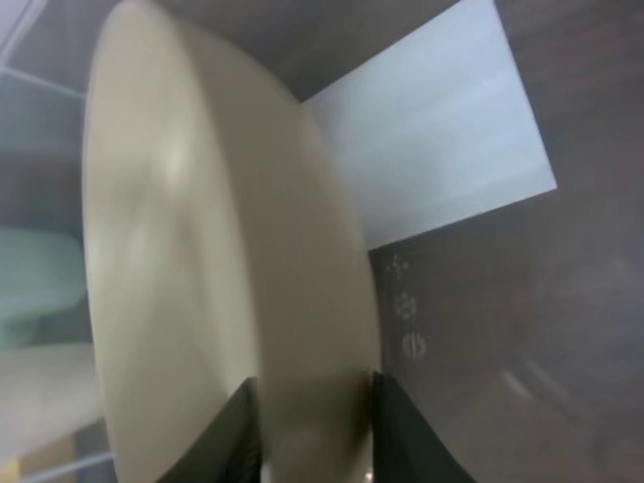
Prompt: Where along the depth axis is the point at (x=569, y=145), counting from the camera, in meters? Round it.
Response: roughly 0.14m

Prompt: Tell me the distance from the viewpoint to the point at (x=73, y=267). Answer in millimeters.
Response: roughly 320mm

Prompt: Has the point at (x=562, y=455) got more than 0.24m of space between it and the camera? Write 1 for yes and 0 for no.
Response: 0

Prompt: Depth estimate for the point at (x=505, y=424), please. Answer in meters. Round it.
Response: roughly 0.15m

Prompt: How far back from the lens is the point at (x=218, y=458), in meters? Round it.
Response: roughly 0.06m

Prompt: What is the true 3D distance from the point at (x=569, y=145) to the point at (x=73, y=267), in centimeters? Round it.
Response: roughly 32cm

